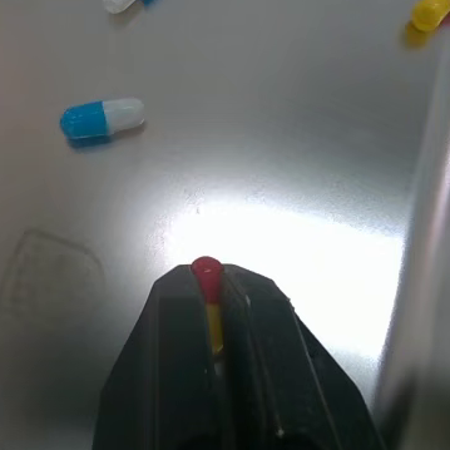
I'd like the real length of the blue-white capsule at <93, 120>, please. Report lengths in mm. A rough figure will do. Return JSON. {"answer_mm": 20}
